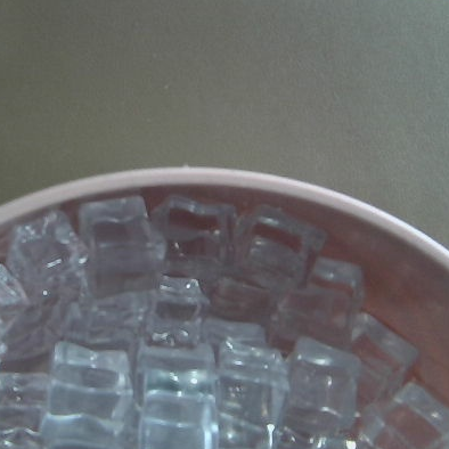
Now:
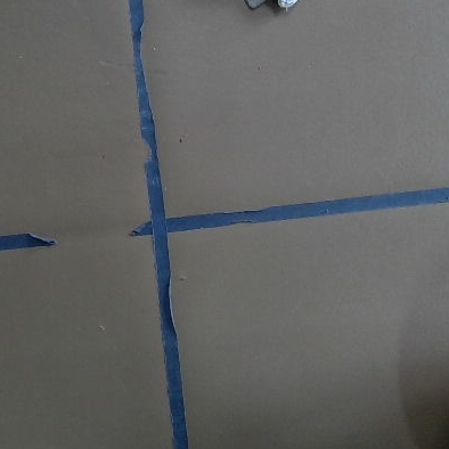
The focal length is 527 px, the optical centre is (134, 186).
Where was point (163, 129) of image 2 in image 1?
out of view
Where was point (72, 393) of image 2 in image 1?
out of view
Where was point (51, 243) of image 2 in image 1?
out of view
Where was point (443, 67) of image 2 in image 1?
out of view
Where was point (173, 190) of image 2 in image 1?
out of view
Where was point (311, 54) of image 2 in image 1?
out of view
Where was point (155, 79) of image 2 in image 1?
out of view
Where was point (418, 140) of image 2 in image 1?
out of view
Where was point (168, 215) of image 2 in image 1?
out of view
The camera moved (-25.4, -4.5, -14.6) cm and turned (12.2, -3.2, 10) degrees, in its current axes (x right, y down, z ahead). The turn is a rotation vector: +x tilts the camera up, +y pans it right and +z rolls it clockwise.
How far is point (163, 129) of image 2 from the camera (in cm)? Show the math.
Same point in image 1: out of view, so can't triangulate
Estimated depth ~ 36.7 cm
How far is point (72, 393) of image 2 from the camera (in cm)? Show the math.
Same point in image 1: out of view, so can't triangulate
Estimated depth ~ 36.2 cm
